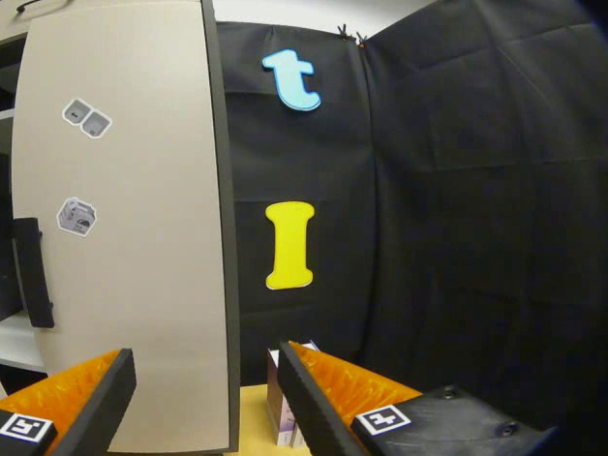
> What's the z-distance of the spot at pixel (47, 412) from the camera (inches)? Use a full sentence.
From the viewpoint of this photo, the spot at pixel (47, 412) is 2 in away.
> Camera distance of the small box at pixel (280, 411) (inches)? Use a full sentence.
The z-distance from the camera to the small box at pixel (280, 411) is 21 in.
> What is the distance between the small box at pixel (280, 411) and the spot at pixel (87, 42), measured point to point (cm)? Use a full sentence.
The distance from the small box at pixel (280, 411) to the spot at pixel (87, 42) is 78 cm.
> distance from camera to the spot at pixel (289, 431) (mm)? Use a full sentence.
The spot at pixel (289, 431) is at a depth of 527 mm.
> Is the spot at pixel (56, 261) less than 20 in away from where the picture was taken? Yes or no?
Yes.
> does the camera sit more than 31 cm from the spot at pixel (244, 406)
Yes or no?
Yes.
